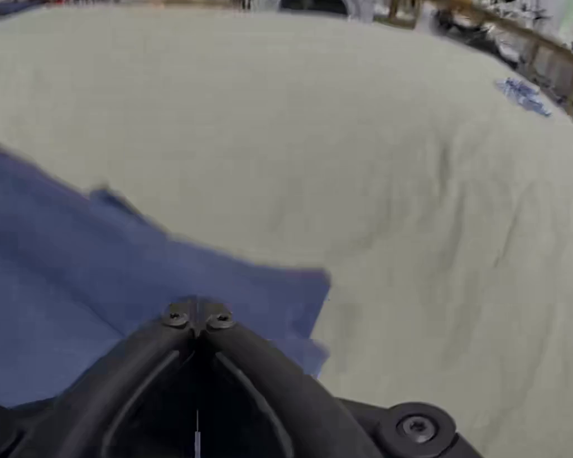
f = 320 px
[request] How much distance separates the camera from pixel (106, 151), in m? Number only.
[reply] 0.246
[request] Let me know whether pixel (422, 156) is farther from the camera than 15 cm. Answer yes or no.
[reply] yes
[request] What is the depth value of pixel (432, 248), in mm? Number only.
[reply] 240
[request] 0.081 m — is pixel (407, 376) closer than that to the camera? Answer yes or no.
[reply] no
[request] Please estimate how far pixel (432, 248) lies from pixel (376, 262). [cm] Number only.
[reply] 5.5
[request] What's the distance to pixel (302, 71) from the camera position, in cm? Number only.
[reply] 44.3
